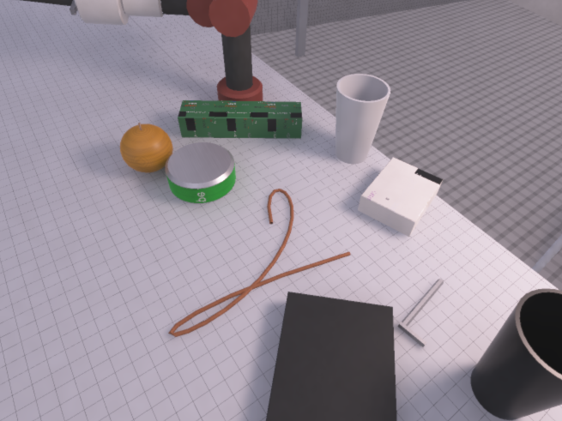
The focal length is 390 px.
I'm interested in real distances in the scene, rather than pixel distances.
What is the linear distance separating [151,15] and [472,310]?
0.586m

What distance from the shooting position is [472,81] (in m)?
2.429

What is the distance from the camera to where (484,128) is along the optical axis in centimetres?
209.5

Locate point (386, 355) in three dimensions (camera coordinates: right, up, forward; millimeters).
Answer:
(93, -127, 341)

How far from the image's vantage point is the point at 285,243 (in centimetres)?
44.1

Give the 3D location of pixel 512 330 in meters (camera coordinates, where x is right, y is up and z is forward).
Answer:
(0.161, -0.084, 0.266)

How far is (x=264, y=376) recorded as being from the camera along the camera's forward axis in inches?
13.74

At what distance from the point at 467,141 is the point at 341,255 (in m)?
1.877

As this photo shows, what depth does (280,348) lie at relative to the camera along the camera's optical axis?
34.4 centimetres

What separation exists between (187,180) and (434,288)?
0.301 meters

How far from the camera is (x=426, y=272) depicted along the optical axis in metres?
0.422

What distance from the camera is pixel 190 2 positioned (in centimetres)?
56.6

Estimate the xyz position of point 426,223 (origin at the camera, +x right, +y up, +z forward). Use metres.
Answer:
(0.179, -0.016, 0.468)

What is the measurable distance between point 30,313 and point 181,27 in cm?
64.8

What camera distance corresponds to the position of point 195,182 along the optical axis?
1.509 ft

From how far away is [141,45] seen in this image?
75.8cm
